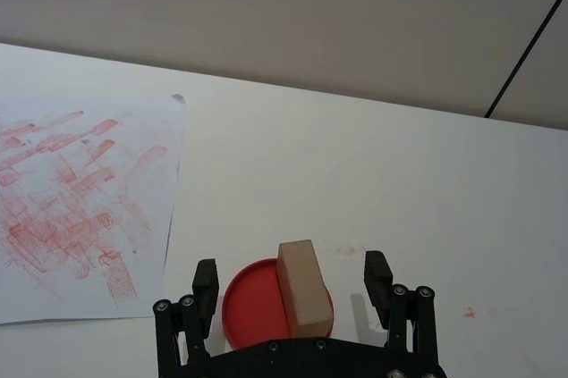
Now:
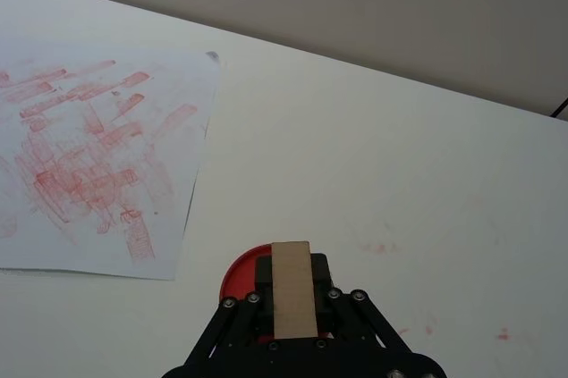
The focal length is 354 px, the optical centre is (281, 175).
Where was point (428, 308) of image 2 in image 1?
hidden
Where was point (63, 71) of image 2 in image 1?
[31, 125]
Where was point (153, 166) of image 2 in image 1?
[128, 207]
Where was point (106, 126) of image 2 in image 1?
[79, 174]
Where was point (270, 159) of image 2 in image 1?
[242, 189]
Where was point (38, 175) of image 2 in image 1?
[10, 229]
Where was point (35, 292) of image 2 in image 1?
[14, 347]
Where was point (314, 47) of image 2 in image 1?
[273, 82]
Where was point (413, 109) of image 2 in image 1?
[370, 129]
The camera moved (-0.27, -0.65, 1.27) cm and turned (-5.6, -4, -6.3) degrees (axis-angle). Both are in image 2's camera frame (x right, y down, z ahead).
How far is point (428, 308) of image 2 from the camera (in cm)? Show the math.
Match in image 1: hidden, so can't triangulate
Depth: about 20.6 cm
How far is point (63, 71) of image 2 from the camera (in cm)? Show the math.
Match in image 1: (31, 125)
Lens distortion: small
Without the rotation = (31, 125) rotated by (5.6, 4, 6.3) degrees = (70, 67)
Shift in x = 70 - 63 = 7 px, too small to triangulate
Depth: about 28.7 cm
